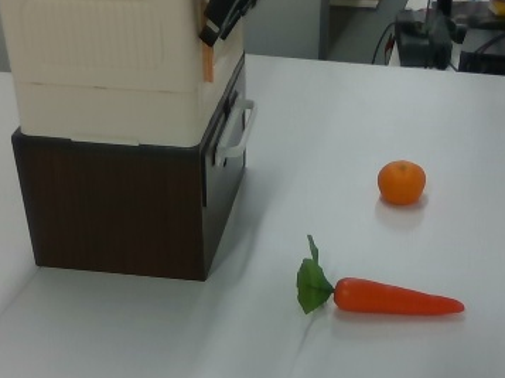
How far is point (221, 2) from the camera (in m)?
0.99
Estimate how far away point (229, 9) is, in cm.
99.0
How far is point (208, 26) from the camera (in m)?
1.04
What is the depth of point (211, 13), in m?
1.01
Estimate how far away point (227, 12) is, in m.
0.99
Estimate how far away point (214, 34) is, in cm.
104.7
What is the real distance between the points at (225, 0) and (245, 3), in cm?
3.6
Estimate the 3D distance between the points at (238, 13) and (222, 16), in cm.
8.1
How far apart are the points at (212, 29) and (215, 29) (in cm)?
0.4
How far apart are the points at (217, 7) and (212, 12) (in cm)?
1.5
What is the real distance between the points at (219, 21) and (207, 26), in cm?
3.4
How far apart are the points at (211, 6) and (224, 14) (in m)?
0.02
